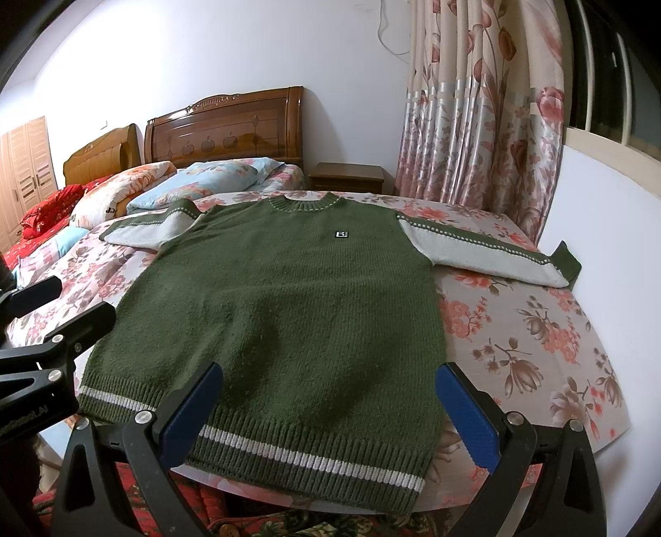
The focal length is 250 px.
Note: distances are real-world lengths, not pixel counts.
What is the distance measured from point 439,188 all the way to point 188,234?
32.15 inches

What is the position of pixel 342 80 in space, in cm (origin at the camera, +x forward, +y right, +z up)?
(131.2, 9.6, 141.9)

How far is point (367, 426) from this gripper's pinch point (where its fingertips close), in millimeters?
88

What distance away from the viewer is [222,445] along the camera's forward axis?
157mm

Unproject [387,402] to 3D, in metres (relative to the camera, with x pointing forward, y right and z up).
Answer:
(0.191, 0.048, -0.094)

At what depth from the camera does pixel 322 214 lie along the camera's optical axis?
45.5 cm

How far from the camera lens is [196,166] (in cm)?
124.5

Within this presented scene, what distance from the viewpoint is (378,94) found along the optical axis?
4.402 ft

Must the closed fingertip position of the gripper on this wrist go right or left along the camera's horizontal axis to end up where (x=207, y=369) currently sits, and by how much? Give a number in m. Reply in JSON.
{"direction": "left", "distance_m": 0.050}

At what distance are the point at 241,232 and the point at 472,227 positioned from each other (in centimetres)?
45.8

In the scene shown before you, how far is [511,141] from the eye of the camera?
0.45m

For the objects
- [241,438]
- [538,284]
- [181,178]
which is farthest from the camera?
[181,178]

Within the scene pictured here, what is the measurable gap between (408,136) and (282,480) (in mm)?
1587

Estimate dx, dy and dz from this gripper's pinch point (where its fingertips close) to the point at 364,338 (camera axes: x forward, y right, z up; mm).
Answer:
(105, 33, -10)

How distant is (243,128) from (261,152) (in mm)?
247

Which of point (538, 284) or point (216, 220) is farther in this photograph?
point (216, 220)

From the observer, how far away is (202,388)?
0.270ft

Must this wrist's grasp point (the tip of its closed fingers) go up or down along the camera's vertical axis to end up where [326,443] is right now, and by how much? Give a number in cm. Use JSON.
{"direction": "down", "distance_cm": 7.8}

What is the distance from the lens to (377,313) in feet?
0.84

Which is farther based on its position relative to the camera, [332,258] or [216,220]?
[216,220]

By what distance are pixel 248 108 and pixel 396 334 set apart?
1.91m

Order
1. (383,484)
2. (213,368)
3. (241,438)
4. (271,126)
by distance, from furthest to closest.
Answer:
(271,126) > (241,438) > (383,484) > (213,368)

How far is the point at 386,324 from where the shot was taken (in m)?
0.25

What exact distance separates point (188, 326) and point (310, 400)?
0.520ft

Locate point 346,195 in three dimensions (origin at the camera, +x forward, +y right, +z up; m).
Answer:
(0.568, 0.041, 0.218)

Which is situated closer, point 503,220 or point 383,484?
point 383,484

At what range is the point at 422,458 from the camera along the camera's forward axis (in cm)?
15.0
